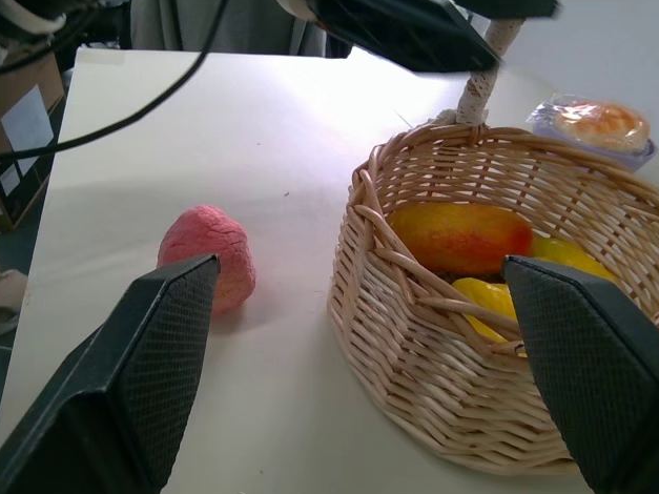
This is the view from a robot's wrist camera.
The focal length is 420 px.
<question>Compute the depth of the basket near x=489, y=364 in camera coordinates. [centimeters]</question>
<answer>16.4</answer>
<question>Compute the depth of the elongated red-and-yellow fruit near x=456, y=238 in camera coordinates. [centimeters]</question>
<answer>27.9</answer>
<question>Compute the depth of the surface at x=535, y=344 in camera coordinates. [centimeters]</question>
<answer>8.8</answer>
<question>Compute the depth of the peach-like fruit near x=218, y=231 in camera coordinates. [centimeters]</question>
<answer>23.7</answer>
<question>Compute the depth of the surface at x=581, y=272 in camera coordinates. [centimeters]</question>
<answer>8.1</answer>
